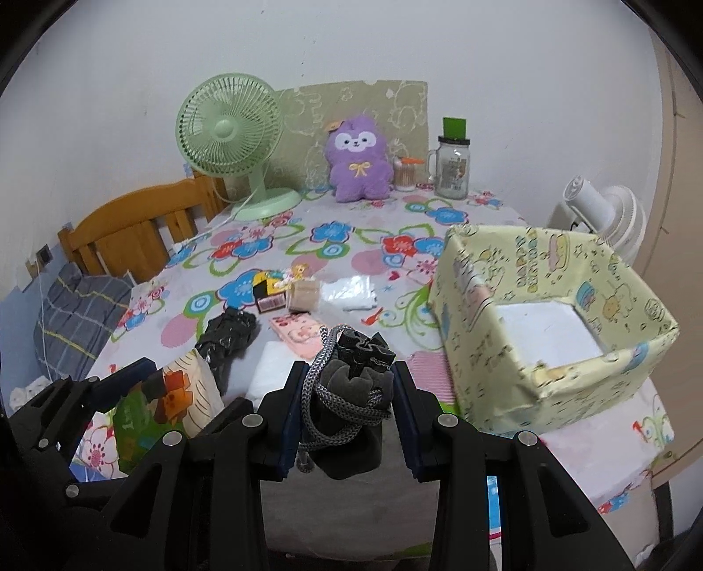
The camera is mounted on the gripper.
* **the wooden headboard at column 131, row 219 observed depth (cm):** 67
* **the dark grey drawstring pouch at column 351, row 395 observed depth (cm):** 10
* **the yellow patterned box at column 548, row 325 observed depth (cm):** 23
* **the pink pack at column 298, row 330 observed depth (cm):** 25
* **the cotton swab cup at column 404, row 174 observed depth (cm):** 57
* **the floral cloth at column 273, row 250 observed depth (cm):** 42
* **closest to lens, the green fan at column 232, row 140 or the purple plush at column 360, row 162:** green fan
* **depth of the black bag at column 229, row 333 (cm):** 23
